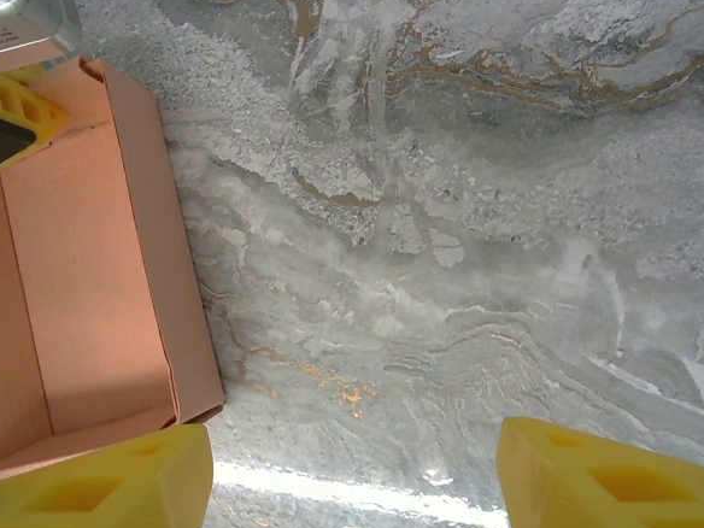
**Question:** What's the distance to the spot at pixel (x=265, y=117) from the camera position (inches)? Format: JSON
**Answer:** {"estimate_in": 8.1}

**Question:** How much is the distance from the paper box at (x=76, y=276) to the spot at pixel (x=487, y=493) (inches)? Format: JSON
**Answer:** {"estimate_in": 8.2}

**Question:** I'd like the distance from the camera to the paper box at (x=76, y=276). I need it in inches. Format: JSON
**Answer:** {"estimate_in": 8.9}

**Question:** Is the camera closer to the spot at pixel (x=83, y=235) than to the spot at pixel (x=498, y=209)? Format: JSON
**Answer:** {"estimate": false}

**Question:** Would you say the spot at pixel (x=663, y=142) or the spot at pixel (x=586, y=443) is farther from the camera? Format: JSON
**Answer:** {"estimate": "spot at pixel (x=663, y=142)"}

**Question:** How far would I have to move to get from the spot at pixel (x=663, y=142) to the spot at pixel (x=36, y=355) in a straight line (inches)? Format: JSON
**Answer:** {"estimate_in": 11.4}

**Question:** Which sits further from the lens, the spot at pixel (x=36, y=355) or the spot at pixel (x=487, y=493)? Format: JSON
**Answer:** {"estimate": "spot at pixel (x=36, y=355)"}

